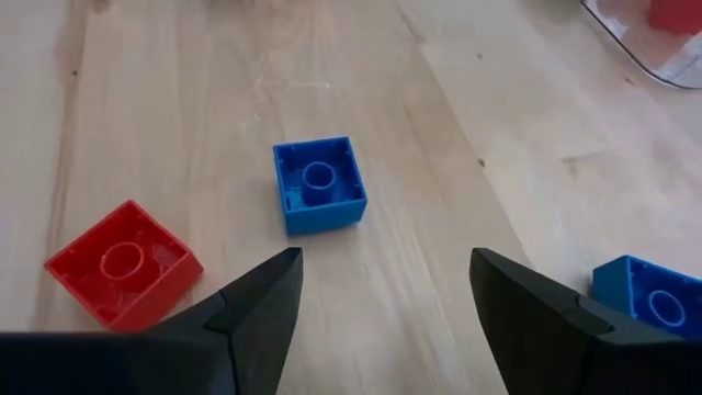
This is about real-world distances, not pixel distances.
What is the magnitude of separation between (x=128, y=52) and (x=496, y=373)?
9.22 inches

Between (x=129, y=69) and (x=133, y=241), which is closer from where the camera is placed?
(x=133, y=241)

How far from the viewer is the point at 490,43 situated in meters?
0.233

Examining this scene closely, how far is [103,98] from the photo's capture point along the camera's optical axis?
173 mm

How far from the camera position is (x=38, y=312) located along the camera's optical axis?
124 millimetres

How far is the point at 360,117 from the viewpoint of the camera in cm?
18.6

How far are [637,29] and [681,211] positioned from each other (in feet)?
0.526

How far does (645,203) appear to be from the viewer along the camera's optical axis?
18.1cm

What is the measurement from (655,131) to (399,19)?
0.170m

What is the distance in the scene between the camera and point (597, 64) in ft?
0.773

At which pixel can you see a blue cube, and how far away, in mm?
(318, 183), 147 mm

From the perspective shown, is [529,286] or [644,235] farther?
[644,235]

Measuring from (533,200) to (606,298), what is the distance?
0.174ft

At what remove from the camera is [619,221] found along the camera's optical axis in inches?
6.84

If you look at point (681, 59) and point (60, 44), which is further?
point (681, 59)

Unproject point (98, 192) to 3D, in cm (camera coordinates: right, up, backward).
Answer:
(-10.7, 0.3, -14.9)

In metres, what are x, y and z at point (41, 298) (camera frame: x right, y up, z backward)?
(-0.111, -0.036, -0.126)

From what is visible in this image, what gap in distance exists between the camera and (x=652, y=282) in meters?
0.139
